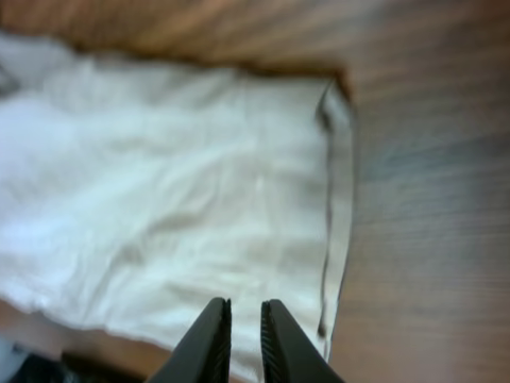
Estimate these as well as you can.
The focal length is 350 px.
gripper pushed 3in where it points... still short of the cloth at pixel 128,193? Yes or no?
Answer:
yes
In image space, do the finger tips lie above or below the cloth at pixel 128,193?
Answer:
below
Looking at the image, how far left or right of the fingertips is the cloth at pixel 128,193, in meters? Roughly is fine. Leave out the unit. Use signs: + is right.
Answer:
-0.07
